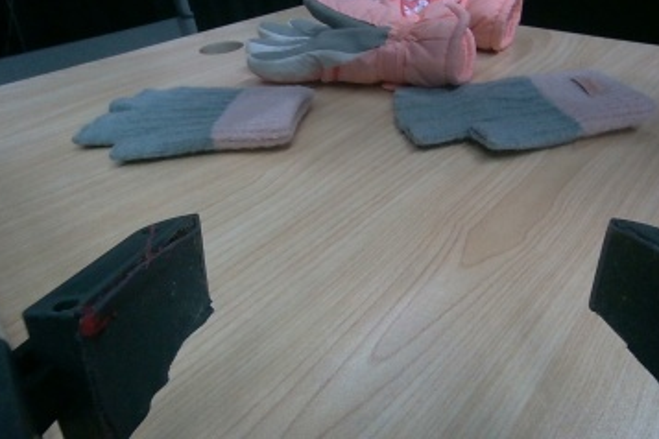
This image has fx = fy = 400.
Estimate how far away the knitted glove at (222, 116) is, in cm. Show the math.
Actual size ≈ 16.1 cm
Edges: (79, 132), (307, 108)
Size in the image = √((307 - 79)² + (132 - 108)²) = 229 px
Depth = focal length · actual size / size in the image = 400 · 16.1 / 229 = 28.1 cm
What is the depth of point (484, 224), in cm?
19.4
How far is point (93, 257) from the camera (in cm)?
18.8
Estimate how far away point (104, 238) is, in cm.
20.1
